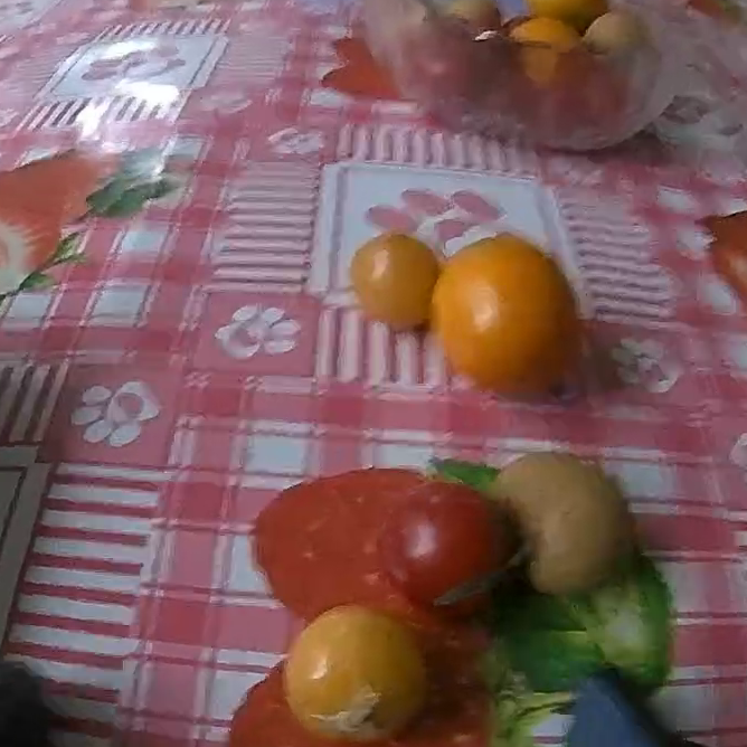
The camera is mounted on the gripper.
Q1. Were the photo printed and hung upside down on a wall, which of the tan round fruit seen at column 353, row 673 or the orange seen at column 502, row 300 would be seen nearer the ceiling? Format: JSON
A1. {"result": "the tan round fruit"}

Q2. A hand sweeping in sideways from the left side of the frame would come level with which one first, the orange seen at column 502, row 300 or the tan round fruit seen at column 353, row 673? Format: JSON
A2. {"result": "the tan round fruit"}

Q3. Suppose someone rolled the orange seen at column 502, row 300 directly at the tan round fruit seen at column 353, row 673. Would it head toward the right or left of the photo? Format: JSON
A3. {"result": "left"}

